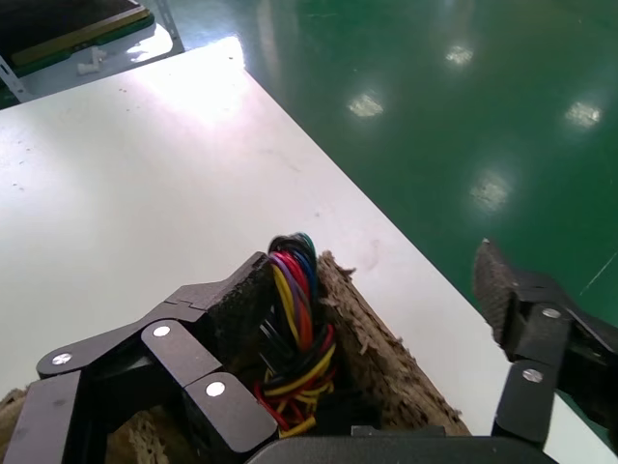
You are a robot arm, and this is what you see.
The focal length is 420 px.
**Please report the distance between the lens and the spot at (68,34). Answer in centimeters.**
~142.7 centimeters.

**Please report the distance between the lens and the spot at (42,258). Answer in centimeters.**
~58.0 centimeters.

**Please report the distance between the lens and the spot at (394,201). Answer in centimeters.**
~151.5 centimeters.

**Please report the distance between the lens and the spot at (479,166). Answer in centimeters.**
~157.2 centimeters.

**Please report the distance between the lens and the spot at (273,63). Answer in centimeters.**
~219.3 centimeters.

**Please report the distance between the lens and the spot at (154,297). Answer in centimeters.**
~52.1 centimeters.

